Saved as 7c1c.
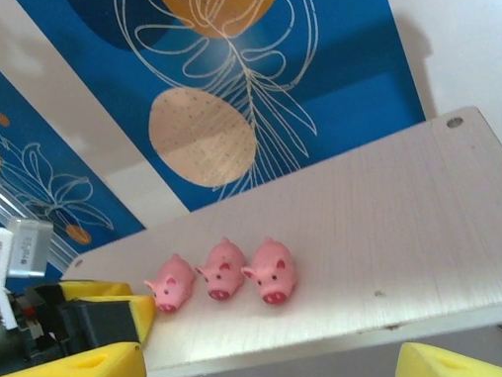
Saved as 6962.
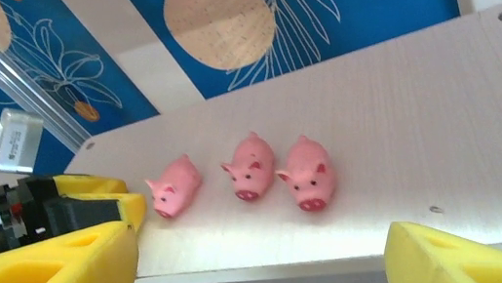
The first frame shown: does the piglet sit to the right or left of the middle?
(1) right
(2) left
2
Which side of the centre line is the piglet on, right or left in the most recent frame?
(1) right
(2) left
2
